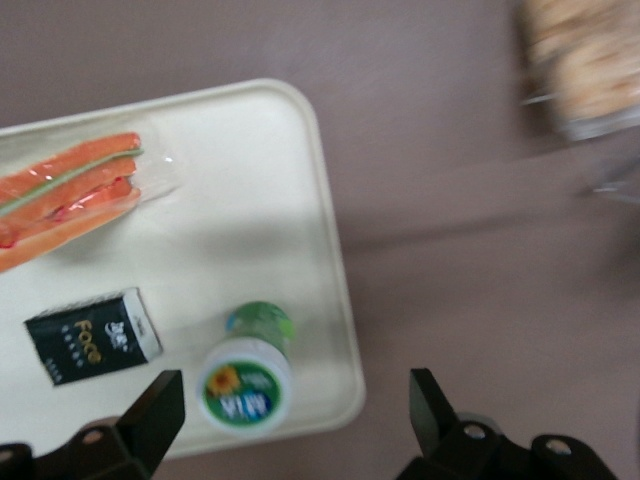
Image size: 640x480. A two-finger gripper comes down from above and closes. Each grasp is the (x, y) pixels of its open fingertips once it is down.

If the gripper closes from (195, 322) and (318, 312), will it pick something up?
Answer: No

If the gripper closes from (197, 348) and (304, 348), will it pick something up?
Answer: Yes

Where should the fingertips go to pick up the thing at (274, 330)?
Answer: [[192, 352], [307, 379]]

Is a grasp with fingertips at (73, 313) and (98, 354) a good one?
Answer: No

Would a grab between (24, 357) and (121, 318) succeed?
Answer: No

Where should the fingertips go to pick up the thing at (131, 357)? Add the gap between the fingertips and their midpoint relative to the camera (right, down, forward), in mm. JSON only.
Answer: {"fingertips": [[83, 283], [119, 373]], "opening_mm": 76, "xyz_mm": [-168, 68, 289]}

